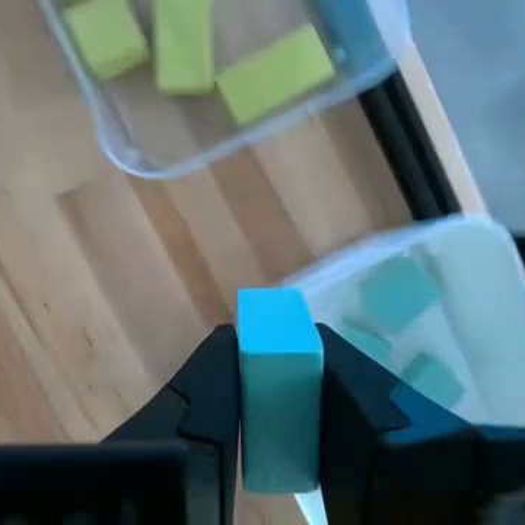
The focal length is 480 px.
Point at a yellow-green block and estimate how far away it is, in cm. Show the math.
Pixel: (274, 75)
Edge pixels: (226, 101), (324, 48)
Size in pixels = √((324 - 226)² + (101 - 48)²) = 111 px
Real size ≈ 6.1 cm
Depth = focal length · real size / size in pixels = 480 · 6.1 / 111 = 26.4 cm
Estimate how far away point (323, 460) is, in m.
0.079
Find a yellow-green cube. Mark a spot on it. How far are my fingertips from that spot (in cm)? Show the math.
Where the fingertips would meet: pixel (269, 343), depth ≈ 10.9 cm
Yellow-green cube: pixel (183, 26), depth ≈ 24.9 cm
Ahead = object depth - fingertip depth = 24.9 - 10.9 = 14.0 cm
Right of the fingertips ≈ -3.2 cm
Down from the fingertips ≈ -14.3 cm
Distance = √(ahead² + right² + down²) = √(14.0² + (-3.2)² + (-14.3)²) = 20.3 cm
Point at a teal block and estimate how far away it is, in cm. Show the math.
Pixel: (277, 333)
Edge pixels: (278, 289), (286, 492)
Size in pixels = √((286 - 278)² + (492 - 289)²) = 203 px
Real size ≈ 4.1 cm
Depth = focal length · real size / size in pixels = 480 · 4.1 / 203 = 9.7 cm
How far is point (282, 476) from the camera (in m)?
0.085
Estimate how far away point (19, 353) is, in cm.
27.6
